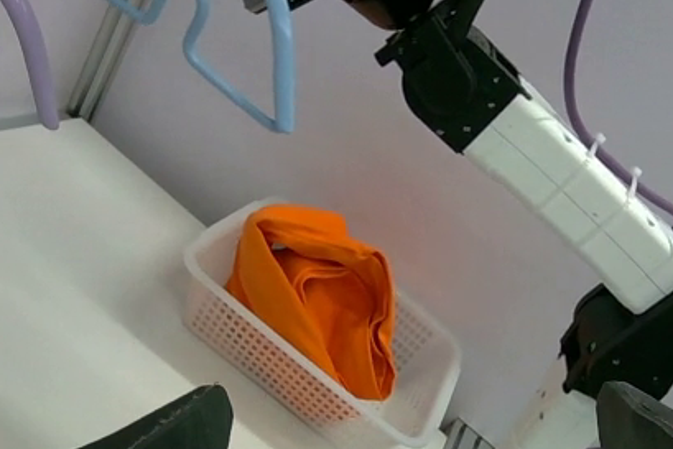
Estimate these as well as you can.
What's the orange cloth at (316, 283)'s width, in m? 0.134 meters
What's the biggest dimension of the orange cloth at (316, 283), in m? 0.213 meters
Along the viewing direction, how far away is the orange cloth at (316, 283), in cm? 73.2 centimeters
